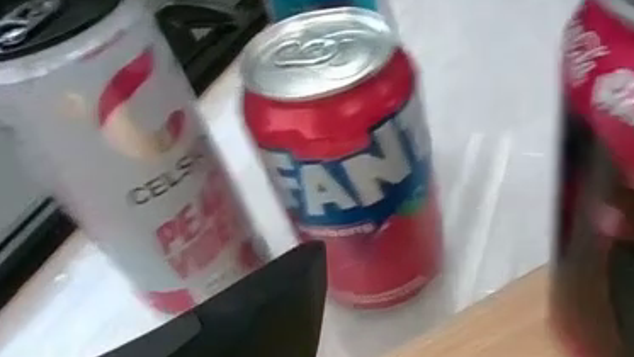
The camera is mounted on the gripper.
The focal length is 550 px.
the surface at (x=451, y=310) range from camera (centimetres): 24
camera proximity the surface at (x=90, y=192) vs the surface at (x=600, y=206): surface at (x=600, y=206)
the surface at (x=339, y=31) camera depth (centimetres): 20
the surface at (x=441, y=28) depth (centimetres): 42
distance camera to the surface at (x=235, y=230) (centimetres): 23
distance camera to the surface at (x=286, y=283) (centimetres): 9
